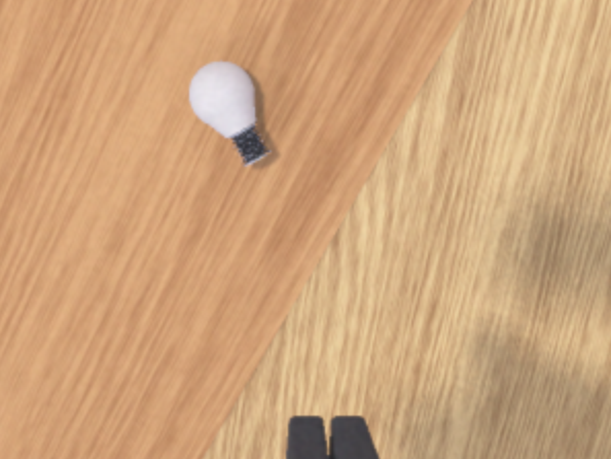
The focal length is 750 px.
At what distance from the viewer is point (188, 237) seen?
0.335 meters

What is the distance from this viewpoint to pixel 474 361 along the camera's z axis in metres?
0.338

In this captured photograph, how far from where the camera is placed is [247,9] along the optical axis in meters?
0.307

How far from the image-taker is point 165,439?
0.362 metres

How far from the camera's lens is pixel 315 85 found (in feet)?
1.025

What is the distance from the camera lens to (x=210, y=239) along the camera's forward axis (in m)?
0.334

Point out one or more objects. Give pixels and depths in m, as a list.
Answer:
- bulb (229, 108): 0.294 m
